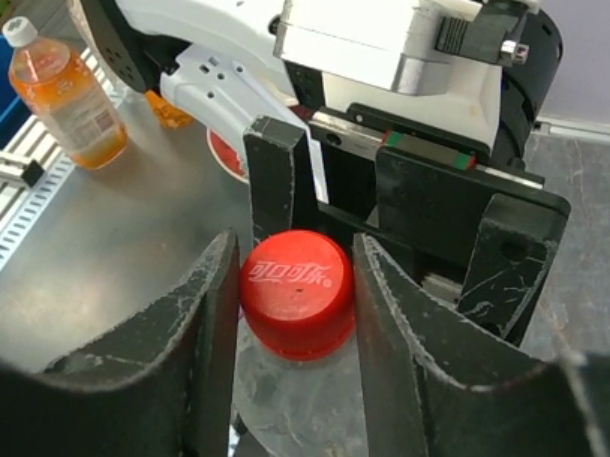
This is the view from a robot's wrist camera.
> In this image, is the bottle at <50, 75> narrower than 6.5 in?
Yes
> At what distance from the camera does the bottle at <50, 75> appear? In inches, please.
About 25.1 in
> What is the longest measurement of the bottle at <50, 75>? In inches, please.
About 7.8 in
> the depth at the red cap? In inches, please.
About 5.5 in
